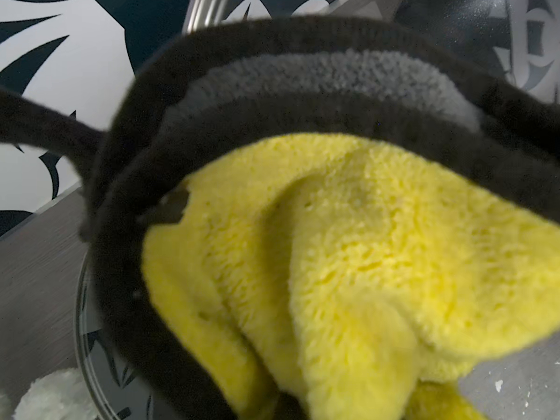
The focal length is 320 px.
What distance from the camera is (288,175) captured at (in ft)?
0.215

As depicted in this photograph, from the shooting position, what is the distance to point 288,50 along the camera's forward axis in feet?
0.206

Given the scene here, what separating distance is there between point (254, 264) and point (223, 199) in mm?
15

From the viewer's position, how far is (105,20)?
0.406m

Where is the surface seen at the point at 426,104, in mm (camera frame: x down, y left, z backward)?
(-20, -29, -57)

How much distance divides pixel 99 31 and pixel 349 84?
0.462 m

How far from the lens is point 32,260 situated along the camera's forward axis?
0.561 meters

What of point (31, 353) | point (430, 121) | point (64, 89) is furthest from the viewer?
point (31, 353)

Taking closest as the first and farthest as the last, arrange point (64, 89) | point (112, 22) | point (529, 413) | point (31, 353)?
point (529, 413)
point (112, 22)
point (64, 89)
point (31, 353)

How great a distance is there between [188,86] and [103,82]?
47.4 centimetres

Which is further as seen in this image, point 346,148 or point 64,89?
point 64,89

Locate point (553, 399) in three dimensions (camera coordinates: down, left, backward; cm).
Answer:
(18.0, -27.7, -29.2)

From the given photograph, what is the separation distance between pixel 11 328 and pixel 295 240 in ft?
2.070

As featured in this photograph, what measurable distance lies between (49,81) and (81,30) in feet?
0.251

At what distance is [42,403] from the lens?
1.199 ft

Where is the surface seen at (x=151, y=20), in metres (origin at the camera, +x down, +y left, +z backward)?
(-0.233, 0.164, -0.426)

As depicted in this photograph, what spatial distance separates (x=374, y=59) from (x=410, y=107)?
0.012 meters

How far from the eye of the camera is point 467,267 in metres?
0.052

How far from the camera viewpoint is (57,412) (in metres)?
0.364

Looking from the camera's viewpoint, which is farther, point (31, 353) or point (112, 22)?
point (31, 353)

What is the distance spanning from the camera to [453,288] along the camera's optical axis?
54mm

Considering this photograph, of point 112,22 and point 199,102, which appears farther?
point 112,22

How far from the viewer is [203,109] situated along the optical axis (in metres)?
0.067
